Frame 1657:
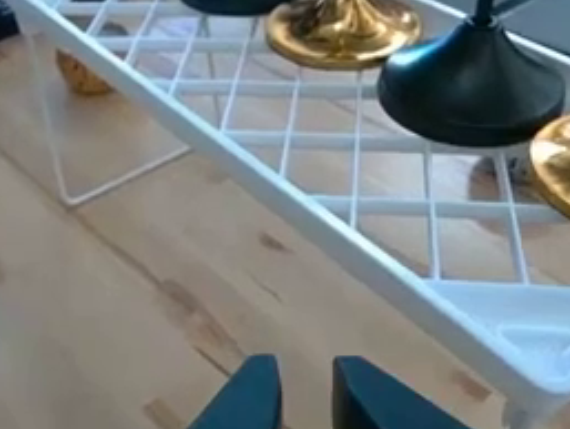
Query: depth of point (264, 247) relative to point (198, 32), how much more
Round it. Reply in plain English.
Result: By about 4 in.
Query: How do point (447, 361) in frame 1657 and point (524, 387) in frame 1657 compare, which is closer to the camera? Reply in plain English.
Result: It's point (524, 387) in frame 1657.
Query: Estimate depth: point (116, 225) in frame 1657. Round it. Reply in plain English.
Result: It's roughly 18 in from the lens.
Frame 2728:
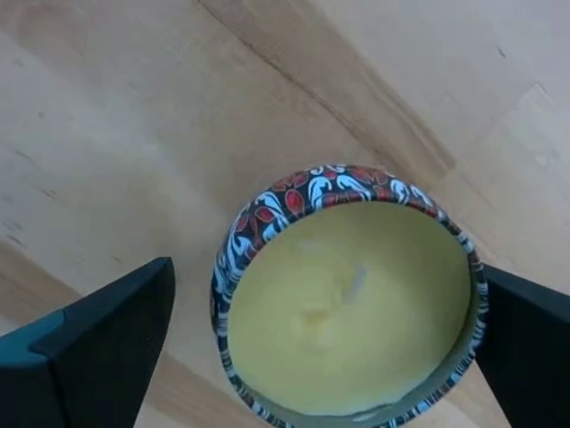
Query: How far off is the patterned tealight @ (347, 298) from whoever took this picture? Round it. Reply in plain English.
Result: 4 in from the camera.
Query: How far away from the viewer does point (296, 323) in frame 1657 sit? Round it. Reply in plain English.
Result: I'd estimate 15 in.
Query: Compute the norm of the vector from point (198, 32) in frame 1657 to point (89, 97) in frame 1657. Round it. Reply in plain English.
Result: I'd say 10 in.
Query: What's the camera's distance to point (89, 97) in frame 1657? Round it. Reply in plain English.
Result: The camera is 23 in from point (89, 97) in frame 1657.
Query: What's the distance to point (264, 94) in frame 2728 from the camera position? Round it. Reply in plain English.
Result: It's roughly 4 in from the lens.
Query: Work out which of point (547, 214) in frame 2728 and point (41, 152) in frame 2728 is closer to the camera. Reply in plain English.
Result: Point (41, 152) in frame 2728 is nearer.
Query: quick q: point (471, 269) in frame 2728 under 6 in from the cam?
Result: Yes
